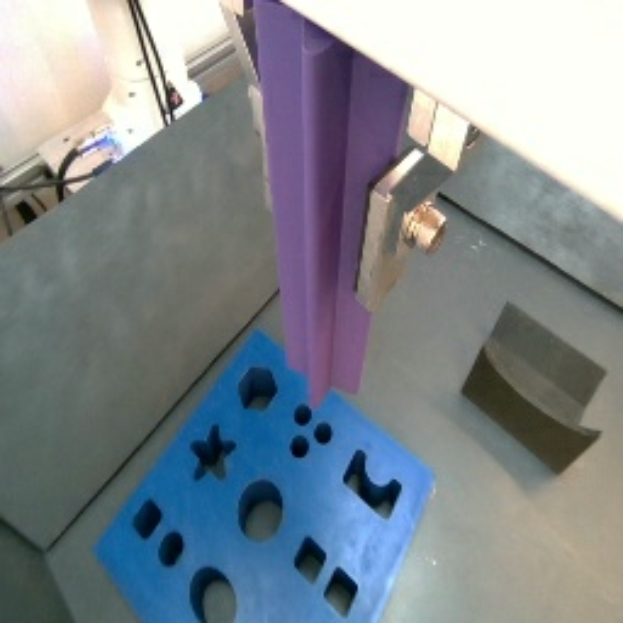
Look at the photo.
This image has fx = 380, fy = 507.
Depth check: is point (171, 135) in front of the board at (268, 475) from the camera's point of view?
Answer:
no
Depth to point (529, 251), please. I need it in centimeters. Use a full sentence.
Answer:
Relative to the camera, point (529, 251) sits at a depth of 56.5 cm.
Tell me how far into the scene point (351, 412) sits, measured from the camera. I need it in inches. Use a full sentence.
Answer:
From the lens, point (351, 412) is about 15.7 in away.
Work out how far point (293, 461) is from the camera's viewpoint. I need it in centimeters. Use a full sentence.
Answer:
The camera sees point (293, 461) at a depth of 37.5 cm.
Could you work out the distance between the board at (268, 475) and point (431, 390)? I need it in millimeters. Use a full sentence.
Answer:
The 3D distance between the board at (268, 475) and point (431, 390) comes to 218 mm.
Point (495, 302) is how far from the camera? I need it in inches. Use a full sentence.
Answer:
Relative to the camera, point (495, 302) sits at a depth of 20.7 in.
